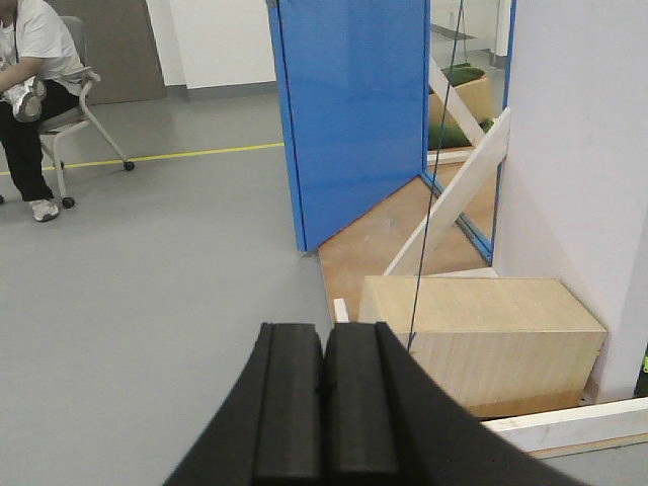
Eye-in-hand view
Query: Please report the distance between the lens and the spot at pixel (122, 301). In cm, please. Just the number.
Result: 178.9
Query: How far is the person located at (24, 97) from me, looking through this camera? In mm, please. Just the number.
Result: 2287
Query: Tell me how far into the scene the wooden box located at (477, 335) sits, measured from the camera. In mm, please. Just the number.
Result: 1045
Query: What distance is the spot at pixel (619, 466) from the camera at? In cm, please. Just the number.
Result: 108.1
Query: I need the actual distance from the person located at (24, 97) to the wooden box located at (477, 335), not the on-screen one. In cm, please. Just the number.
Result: 222.2
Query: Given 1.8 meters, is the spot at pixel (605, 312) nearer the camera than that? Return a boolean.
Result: true
